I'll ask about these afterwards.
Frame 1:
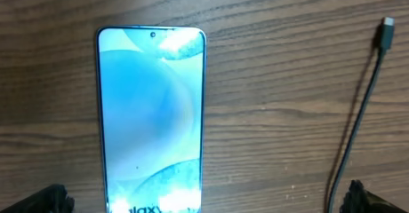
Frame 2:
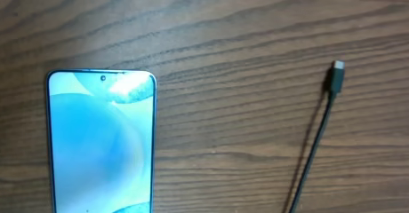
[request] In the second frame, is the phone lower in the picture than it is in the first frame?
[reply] yes
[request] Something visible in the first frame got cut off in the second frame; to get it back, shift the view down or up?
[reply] down
